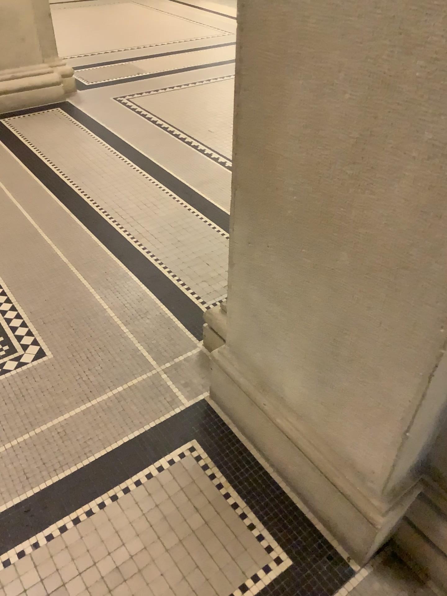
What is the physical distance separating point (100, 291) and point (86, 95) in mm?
2815

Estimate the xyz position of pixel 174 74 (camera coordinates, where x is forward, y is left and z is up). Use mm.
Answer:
(4945, 483, 2188)

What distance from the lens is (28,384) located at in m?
1.80

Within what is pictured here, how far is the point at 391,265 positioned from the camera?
91 centimetres

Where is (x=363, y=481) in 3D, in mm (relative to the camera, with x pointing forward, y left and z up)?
(1220, -350, -473)

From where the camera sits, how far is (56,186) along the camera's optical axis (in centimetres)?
300

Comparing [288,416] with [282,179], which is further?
[288,416]

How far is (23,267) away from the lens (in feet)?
7.72

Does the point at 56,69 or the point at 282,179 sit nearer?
the point at 282,179

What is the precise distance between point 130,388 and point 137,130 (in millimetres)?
2550

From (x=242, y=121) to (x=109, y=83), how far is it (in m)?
4.03

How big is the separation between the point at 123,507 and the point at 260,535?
406 millimetres

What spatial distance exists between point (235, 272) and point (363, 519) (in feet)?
2.38

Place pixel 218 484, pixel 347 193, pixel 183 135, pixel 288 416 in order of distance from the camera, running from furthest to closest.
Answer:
pixel 183 135
pixel 218 484
pixel 288 416
pixel 347 193

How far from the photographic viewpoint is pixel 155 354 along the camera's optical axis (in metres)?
1.93

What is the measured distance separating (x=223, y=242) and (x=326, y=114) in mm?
1712

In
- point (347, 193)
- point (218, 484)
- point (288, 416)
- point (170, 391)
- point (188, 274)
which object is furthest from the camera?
point (188, 274)

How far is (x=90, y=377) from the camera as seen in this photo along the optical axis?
1.83 metres

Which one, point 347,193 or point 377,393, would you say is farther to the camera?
point 377,393

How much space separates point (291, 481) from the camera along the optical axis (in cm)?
147

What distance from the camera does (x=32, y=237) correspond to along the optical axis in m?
2.56

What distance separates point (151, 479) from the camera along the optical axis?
1511 millimetres

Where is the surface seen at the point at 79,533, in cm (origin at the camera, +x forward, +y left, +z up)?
(138, 40, -68)
